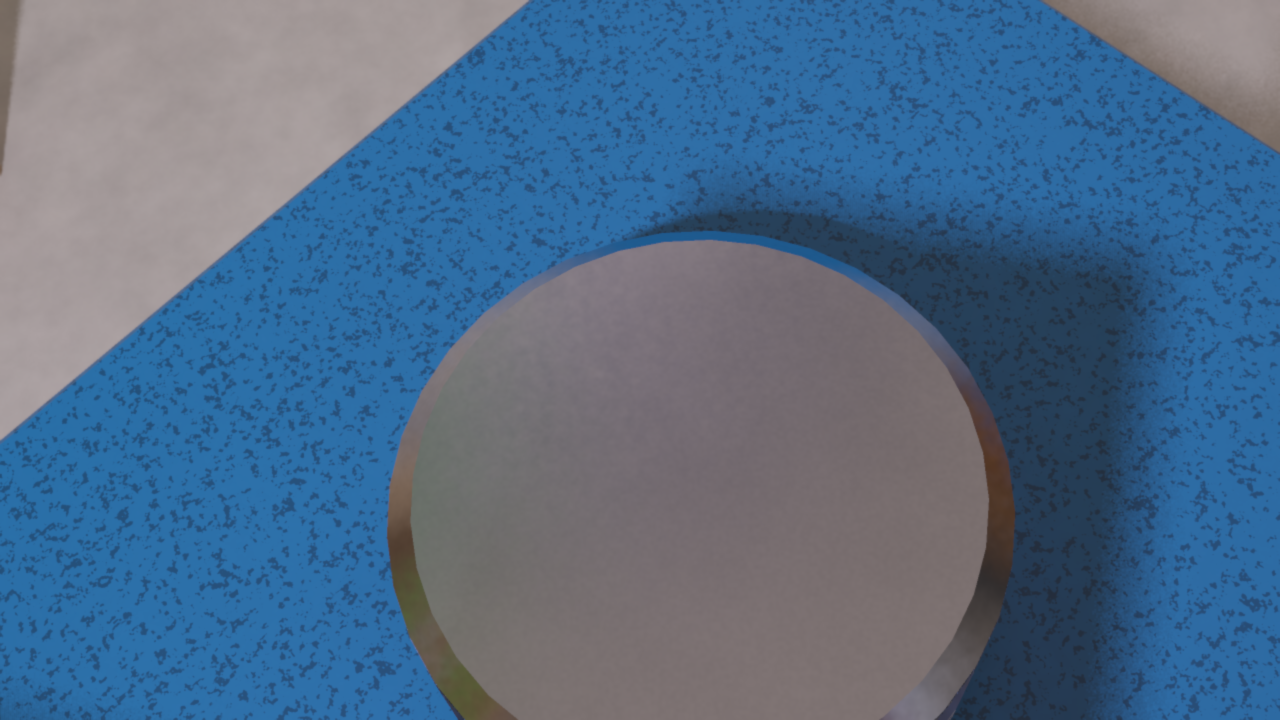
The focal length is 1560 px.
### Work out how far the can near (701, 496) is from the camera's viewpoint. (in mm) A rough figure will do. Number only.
207

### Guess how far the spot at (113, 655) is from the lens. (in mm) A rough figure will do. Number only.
239

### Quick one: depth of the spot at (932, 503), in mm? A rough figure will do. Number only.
205

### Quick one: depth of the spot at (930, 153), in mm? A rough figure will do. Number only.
271

